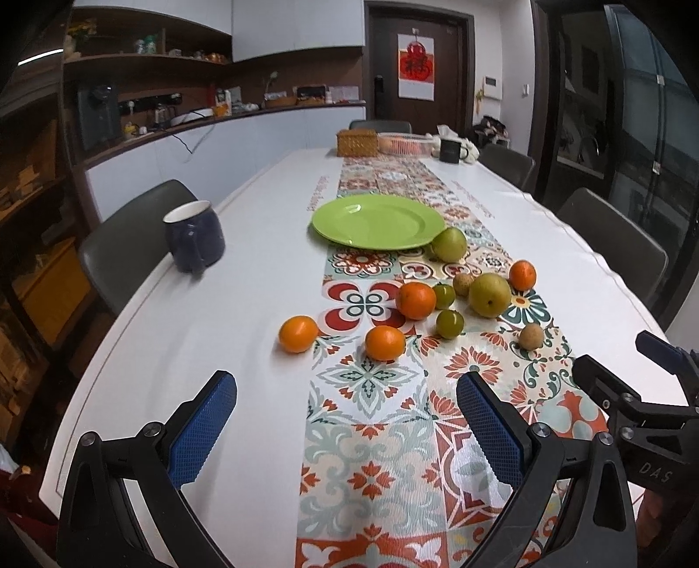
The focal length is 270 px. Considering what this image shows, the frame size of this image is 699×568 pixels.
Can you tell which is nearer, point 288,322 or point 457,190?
point 288,322

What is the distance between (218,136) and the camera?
1253 millimetres

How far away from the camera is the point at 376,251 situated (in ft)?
1.25

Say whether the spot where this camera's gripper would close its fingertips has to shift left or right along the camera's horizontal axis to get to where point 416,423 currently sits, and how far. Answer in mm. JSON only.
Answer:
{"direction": "right", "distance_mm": 55}

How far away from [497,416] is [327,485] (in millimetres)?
135

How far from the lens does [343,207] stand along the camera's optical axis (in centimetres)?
47.7

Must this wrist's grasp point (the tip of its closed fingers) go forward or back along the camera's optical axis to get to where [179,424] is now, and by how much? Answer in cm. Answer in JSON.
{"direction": "back", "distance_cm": 6.4}

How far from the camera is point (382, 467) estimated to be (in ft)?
0.53

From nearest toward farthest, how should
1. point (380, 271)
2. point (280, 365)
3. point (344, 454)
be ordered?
point (344, 454)
point (280, 365)
point (380, 271)

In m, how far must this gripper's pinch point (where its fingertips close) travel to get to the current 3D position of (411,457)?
0.10

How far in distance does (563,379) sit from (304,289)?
1.015 feet

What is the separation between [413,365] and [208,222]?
1.058ft

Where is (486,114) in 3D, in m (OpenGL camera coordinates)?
(1.266, 1.651, -1.763)

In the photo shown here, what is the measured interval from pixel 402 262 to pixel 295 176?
0.54m

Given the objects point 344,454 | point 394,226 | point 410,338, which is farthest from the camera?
point 394,226

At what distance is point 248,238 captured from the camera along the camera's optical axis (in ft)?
1.41

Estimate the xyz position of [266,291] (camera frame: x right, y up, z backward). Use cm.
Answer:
(-9.8, 0.7, -31.8)

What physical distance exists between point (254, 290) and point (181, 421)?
0.858 feet

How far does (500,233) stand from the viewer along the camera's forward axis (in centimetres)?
43.7

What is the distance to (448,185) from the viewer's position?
65.7 cm

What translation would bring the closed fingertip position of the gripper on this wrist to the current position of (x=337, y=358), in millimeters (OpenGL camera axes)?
(-8, -20, -109)

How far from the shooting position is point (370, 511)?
0.14m

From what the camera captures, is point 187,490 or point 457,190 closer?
point 187,490

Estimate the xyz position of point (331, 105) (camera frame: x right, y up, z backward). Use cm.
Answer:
(-11.1, 143.8, -164.4)

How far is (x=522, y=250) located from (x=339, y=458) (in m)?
0.43

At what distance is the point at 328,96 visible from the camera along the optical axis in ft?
5.71
